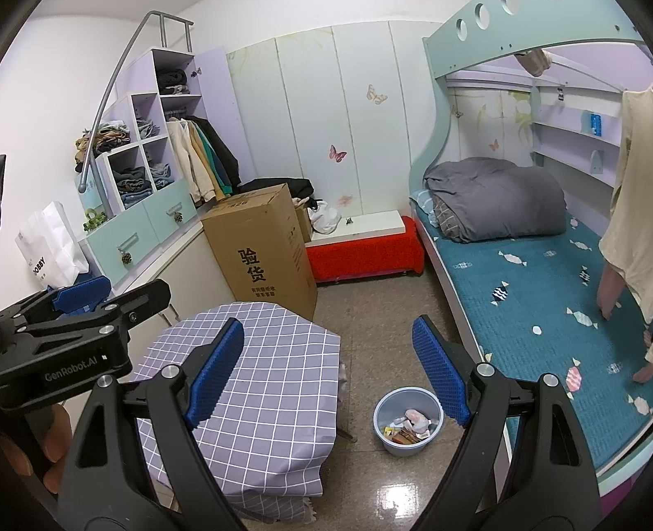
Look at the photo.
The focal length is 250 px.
Pixel (339,328) closer than 0.8 meters to the lens? Format: JSON
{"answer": false}
Estimate the camera's range to the grey checked cloth near (261,369). [m] Format: JSON
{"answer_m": 0.52}
Quick one: pixel (135,267) or pixel (402,359), which is farther out from the camera? Format: JSON
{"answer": "pixel (402,359)"}
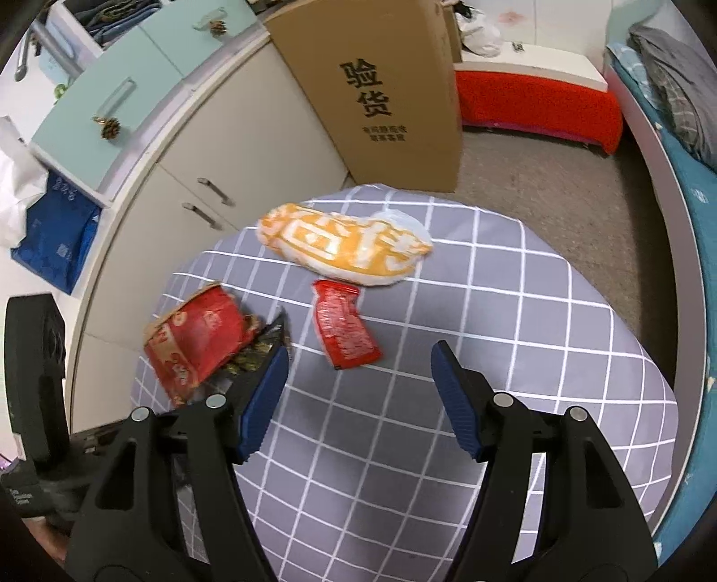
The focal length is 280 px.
Pixel (187,211) closer than 0.3 meters to the lens? Format: JSON
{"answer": false}
Estimate the camera's range to pixel (498,169). [m] Format: JSON
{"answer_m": 1.00}
Quick one: pixel (429,473) or the tall cardboard box near (381,90), which is farther out from the camera? Format: JSON
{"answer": "tall cardboard box near (381,90)"}
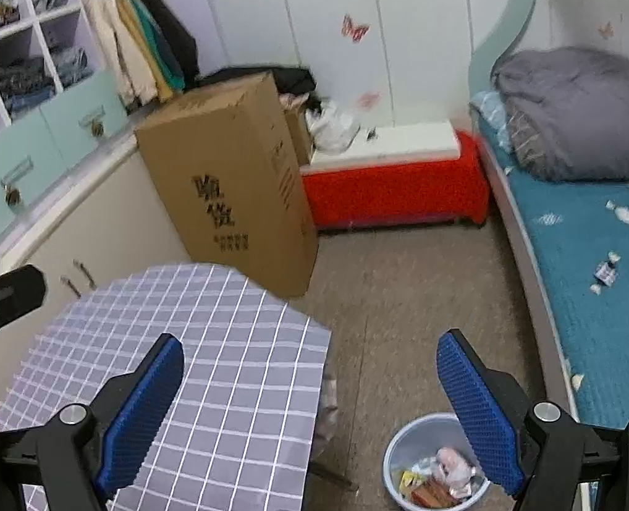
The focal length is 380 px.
The pale blue trash bin near (435,466) closer than 2 meters to the lens? Format: JSON
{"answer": true}
Estimate the camera's range to pixel (161,186). [m] Format: JSON
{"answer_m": 1.30}
Quick one: pixel (374,507) or pixel (164,84), which is farther out from the camera? Format: JSON
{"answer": "pixel (164,84)"}
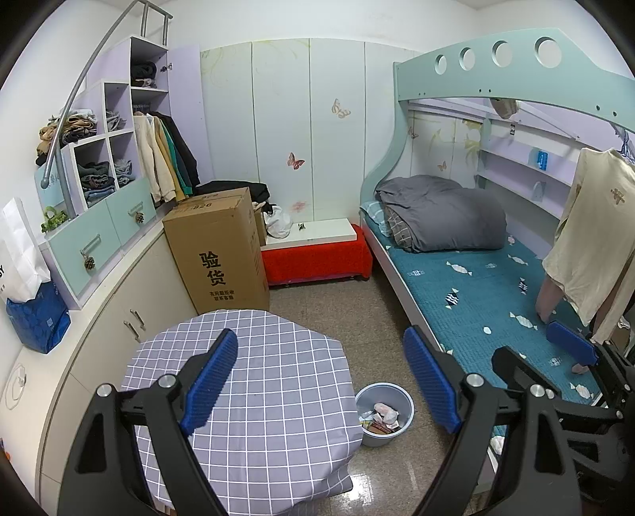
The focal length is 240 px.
The tall cardboard box near (218,254) closer than 2.5 meters to the lens? Format: JSON
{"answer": true}
Estimate the camera's range to pixel (243,220). [m] Format: JSON
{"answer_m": 1.17}
Quick one: the pale blue trash bin near (383,413) or the grey checked cloth near (254,381), which is farther out from the camera? Format: JSON
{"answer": "pale blue trash bin"}
